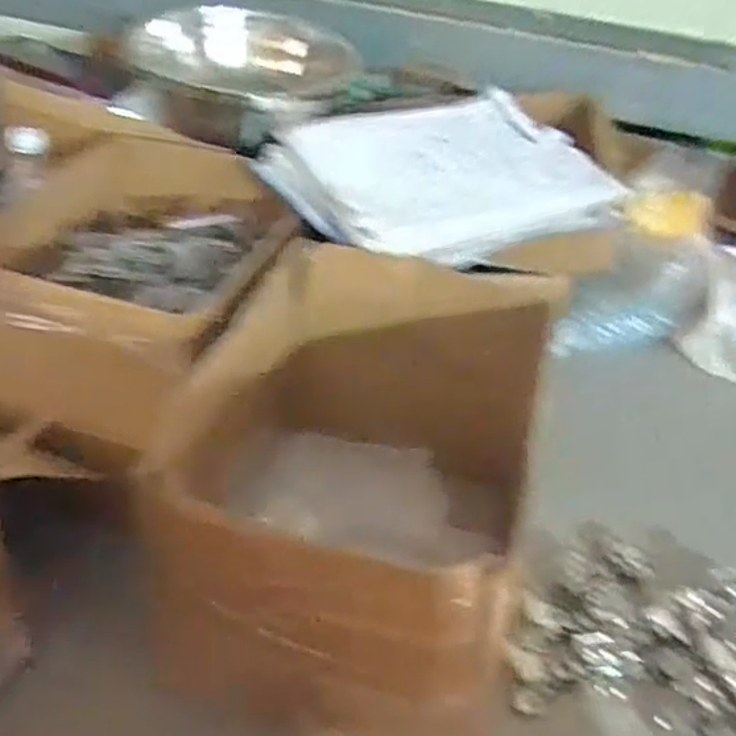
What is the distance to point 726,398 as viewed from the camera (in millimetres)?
964

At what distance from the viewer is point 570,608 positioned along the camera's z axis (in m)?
0.66

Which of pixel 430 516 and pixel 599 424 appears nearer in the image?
pixel 430 516

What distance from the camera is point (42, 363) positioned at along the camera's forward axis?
67.0 cm

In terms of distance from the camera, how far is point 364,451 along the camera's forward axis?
0.80 metres

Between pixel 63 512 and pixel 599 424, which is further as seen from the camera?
pixel 599 424

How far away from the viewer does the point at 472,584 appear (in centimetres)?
41.1

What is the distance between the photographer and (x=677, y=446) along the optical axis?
3.295 feet

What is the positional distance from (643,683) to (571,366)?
0.46 metres

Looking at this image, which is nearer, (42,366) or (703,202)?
(42,366)

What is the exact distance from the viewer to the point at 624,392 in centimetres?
98.9

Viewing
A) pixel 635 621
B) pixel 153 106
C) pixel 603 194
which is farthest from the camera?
pixel 153 106

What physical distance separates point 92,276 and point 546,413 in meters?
0.59

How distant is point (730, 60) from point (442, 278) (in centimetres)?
76.8

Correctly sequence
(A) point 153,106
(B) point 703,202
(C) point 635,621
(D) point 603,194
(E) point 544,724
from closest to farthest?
(E) point 544,724 → (C) point 635,621 → (D) point 603,194 → (A) point 153,106 → (B) point 703,202

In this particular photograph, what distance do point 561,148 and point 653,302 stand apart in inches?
9.83

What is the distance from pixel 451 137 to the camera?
0.84m

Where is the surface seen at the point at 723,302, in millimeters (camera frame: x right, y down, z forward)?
(440, -81, 931)

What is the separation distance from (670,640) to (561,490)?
382 millimetres

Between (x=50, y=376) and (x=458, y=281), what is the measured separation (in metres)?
0.38

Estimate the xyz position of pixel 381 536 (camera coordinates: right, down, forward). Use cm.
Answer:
(1.3, 15.2, 68.0)

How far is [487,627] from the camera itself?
428 mm

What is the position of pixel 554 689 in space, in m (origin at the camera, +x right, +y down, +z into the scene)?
(0.149, 0.257, 0.601)
